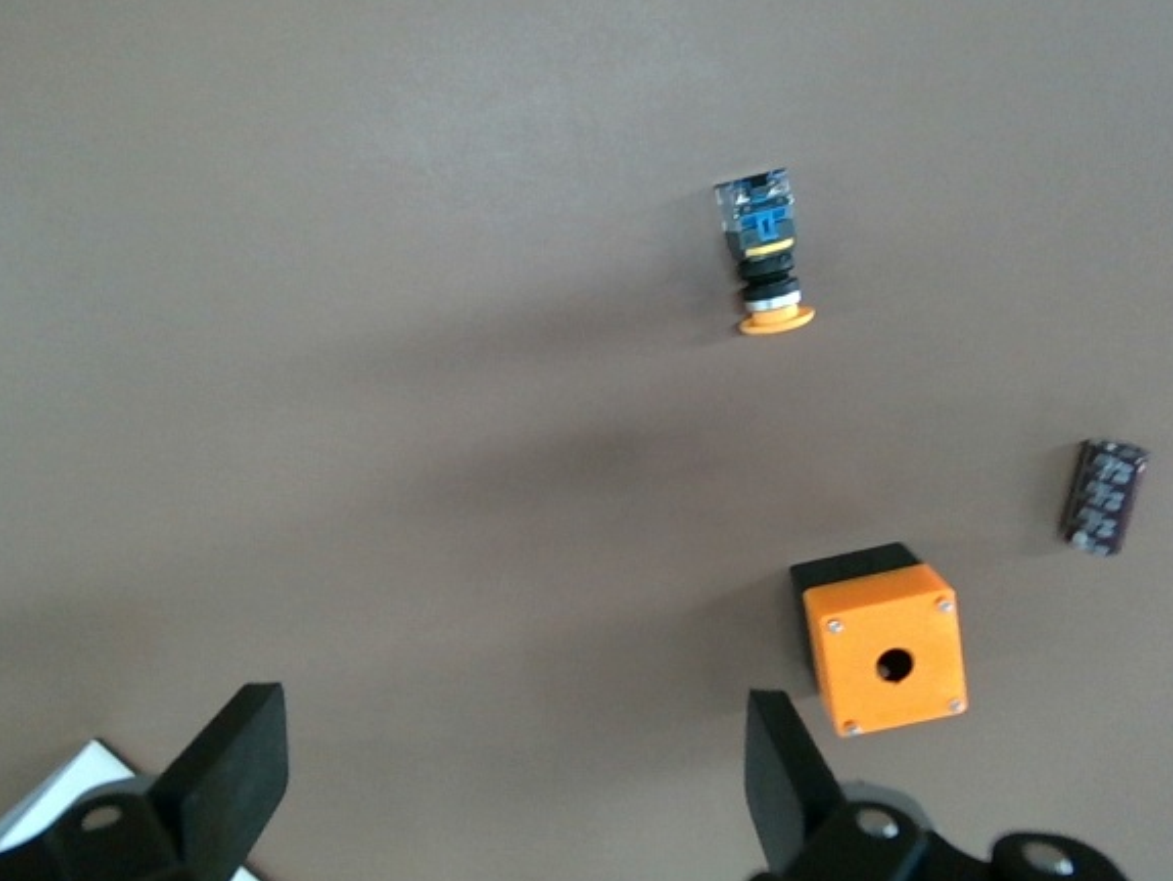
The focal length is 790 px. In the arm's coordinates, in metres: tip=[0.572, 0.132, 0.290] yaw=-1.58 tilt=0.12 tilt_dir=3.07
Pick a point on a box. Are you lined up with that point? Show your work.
Box: at (883, 646)
Going straight down, the gripper lands at: (554, 406)
Offset right in the picture ≈ 0.176 m
Offset up in the picture ≈ -0.123 m
Picture right, in the arm's axes = (cos(yaw), sin(yaw)) = (cos(-1.58), sin(-1.58)) = (-0.009, -1.000)
Picture up, in the arm's axes = (-sin(yaw), cos(yaw)) = (1.000, -0.009)
Move = offset right × picture right + offset up × picture up = 0.176 × (-0.009, -1.000) + (-0.123) × (1.000, -0.009) = (-0.125, -0.175) m
Goal = tip + move = (0.572, 0.132) + (-0.125, -0.175) = (0.447, -0.043) m
Length of the move = √((-0.125)² + (-0.175)²) = 0.215 m
Lined up (within 0.02 m)? 0.215 ≥ 0.02, so no
